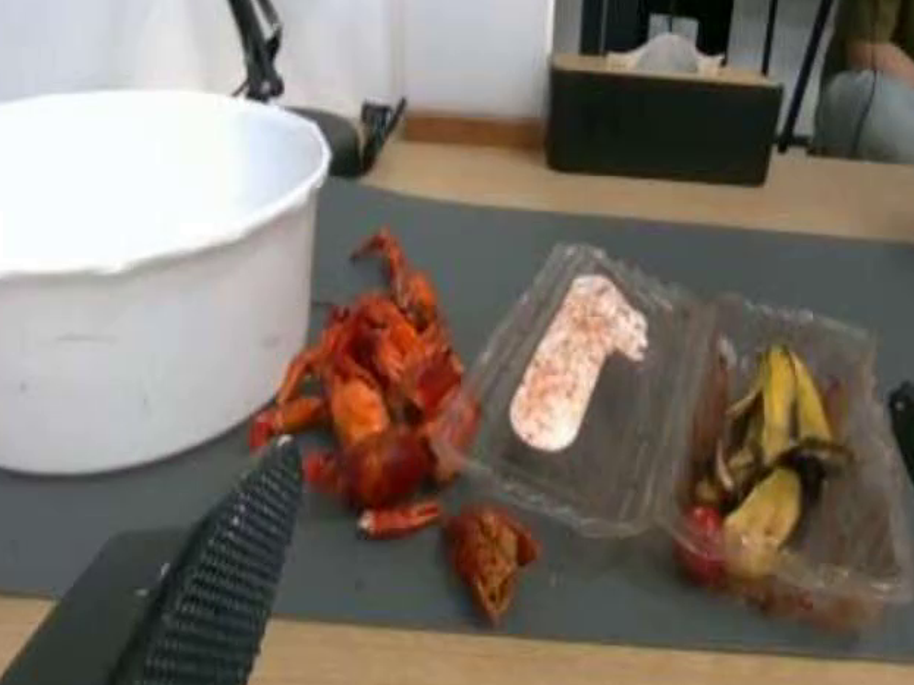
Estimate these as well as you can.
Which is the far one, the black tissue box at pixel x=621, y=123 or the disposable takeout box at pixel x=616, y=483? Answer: The black tissue box
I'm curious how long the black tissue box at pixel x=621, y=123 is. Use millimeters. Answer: About 224 mm
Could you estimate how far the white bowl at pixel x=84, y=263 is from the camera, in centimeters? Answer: About 28.2 cm
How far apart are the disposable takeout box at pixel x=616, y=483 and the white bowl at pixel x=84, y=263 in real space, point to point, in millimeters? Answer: About 233 mm
